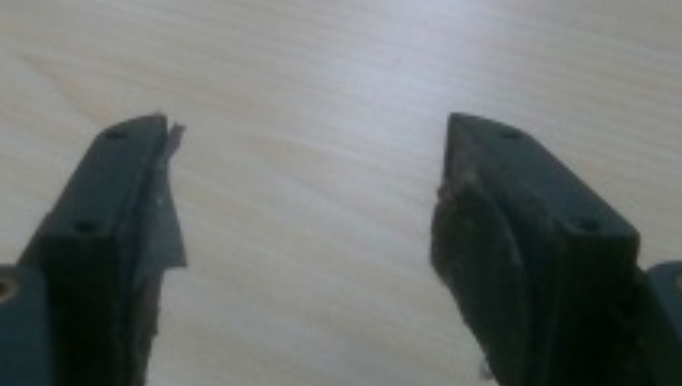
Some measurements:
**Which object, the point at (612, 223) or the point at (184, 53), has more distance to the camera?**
The point at (184, 53)

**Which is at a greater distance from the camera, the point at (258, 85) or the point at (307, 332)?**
The point at (258, 85)

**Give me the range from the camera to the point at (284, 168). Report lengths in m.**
About 0.199m

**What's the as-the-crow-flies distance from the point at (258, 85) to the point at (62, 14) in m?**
About 0.082m

